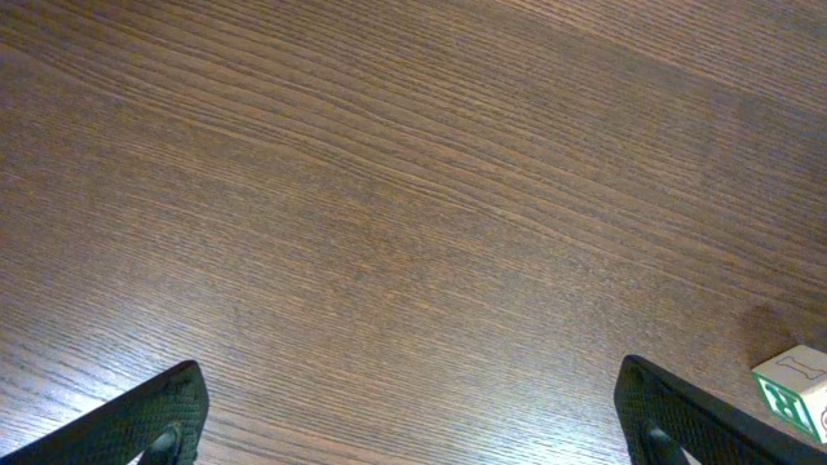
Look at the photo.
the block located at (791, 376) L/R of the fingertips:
right
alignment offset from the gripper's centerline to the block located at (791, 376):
19.4 cm right, 8.7 cm down
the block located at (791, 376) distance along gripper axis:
8.9 cm
